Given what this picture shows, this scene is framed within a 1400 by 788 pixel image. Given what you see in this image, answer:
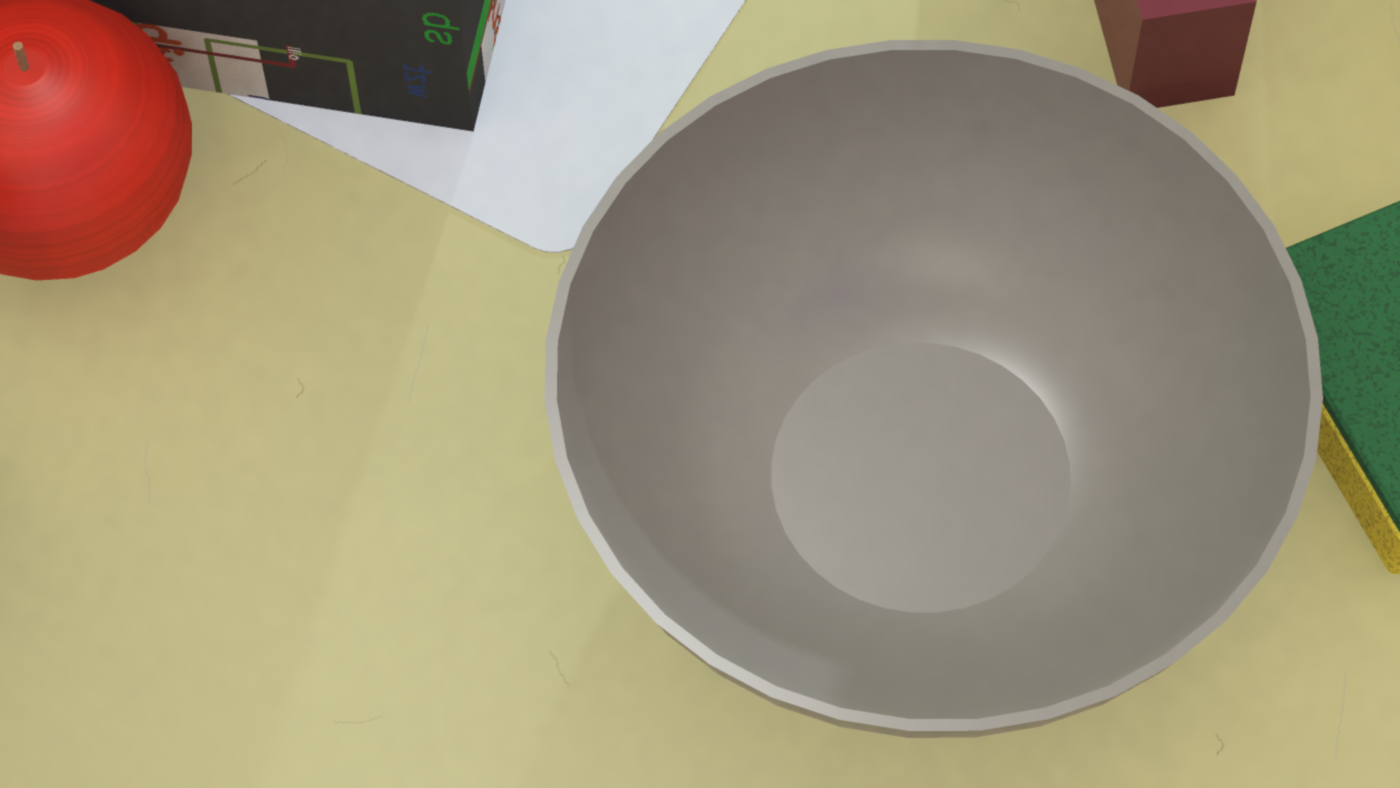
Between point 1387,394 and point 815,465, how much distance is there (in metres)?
0.148

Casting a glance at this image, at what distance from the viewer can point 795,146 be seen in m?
0.959

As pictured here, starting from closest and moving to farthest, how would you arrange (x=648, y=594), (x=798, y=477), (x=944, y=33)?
(x=648, y=594) → (x=798, y=477) → (x=944, y=33)

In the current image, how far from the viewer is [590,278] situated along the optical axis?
92.4cm

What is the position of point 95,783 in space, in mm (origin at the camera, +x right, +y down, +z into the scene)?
(-152, 98, 924)

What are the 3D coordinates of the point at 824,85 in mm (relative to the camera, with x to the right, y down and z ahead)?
(32, -80, 949)

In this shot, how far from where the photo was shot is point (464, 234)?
0.994m

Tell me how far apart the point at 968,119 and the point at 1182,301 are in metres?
0.073

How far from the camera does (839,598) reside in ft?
3.085

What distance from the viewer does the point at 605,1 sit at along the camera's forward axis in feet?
3.369

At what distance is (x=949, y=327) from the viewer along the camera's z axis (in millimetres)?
975

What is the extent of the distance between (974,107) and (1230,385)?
0.099 meters

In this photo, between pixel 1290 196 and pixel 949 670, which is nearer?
pixel 949 670

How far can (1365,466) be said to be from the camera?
93.2 cm

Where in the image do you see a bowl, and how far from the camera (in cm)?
[933,387], 96.8 cm

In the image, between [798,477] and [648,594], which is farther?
[798,477]

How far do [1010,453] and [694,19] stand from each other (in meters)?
0.159

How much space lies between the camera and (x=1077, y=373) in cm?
96.7
